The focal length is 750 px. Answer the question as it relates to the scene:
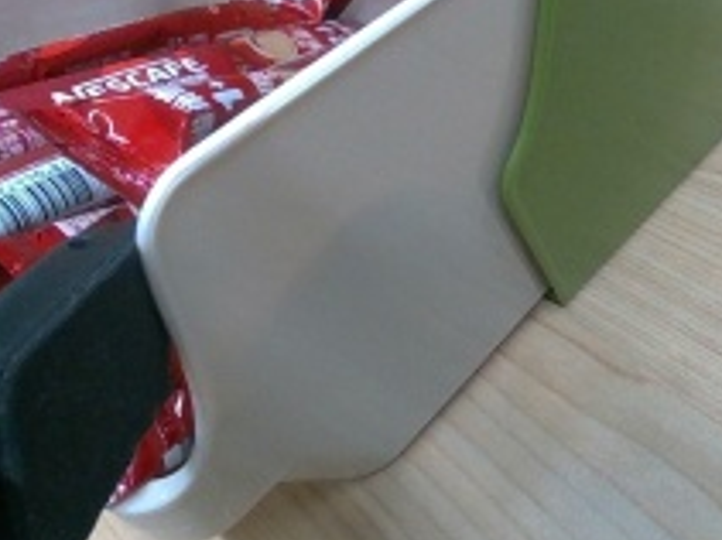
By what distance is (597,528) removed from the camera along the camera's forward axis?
165 mm

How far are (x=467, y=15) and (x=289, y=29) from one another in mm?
121

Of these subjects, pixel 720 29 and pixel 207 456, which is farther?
pixel 720 29

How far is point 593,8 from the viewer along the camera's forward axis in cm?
13.3

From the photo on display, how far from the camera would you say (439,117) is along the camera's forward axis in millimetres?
107

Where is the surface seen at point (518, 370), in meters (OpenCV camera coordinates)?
(0.041, 0.026, 0.194)

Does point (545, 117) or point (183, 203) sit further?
point (545, 117)

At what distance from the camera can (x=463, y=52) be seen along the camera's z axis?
3.99 inches

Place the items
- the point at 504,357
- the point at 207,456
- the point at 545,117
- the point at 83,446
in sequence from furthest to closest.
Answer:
1. the point at 504,357
2. the point at 545,117
3. the point at 207,456
4. the point at 83,446

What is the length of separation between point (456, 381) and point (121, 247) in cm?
11.6

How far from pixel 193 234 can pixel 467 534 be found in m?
0.113

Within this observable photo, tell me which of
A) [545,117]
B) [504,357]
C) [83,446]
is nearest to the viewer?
[83,446]

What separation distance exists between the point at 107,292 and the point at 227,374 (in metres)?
0.027

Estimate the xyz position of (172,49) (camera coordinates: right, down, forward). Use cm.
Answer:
(-4.9, -5.8, 19.3)

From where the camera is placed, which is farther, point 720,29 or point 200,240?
point 720,29

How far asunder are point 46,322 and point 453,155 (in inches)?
2.75

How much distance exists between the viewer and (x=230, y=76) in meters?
0.184

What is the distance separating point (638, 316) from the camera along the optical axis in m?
0.200

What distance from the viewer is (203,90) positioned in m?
0.178

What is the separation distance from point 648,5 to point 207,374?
11.7cm

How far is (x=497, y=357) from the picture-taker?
0.198 m

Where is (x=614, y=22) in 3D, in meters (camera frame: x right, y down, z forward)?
(0.050, -0.049, 0.142)

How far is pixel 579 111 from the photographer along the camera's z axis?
150mm
